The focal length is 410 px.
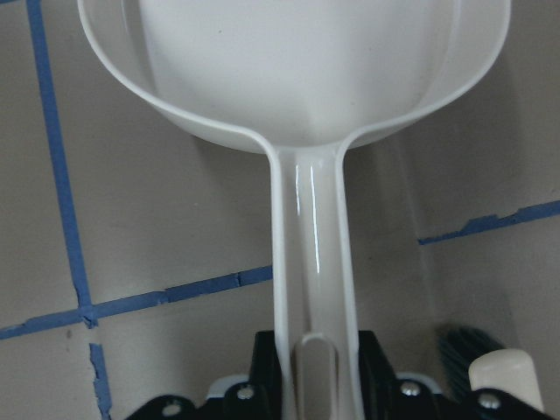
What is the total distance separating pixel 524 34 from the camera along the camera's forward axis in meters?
0.30

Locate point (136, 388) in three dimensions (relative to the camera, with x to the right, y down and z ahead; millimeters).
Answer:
(-101, 123, 281)

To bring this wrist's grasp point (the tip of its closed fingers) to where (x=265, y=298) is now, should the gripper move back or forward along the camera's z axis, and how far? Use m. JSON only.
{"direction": "forward", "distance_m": 0.126}

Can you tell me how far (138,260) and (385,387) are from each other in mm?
218

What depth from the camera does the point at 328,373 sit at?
0.13 meters

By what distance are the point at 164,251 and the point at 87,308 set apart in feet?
0.22

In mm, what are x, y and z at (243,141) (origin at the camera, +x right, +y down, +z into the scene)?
(-17, -31, 176)

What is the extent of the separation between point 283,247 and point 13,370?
24.6 centimetres

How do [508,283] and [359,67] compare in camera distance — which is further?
[508,283]

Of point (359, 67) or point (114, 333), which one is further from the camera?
point (114, 333)

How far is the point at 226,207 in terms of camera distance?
29.0cm

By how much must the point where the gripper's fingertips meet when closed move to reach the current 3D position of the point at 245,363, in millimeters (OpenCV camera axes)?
(-38, 49, 123)

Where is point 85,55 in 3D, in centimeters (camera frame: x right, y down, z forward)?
(-14.3, -11.3, 29.4)

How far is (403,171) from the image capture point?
29.3cm

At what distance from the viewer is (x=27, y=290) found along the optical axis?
284mm

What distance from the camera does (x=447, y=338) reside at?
11.26 inches

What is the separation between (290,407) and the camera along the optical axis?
106 mm

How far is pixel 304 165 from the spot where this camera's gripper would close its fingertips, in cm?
7.7

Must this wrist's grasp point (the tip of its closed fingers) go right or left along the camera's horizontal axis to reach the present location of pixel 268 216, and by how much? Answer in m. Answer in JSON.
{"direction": "left", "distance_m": 0.023}

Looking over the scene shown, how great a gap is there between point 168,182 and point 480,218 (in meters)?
0.23

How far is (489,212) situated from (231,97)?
0.20 m

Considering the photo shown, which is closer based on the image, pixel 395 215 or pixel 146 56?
pixel 146 56

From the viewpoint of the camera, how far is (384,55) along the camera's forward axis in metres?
0.24

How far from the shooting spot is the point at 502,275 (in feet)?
0.95

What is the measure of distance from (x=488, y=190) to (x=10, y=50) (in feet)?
1.19
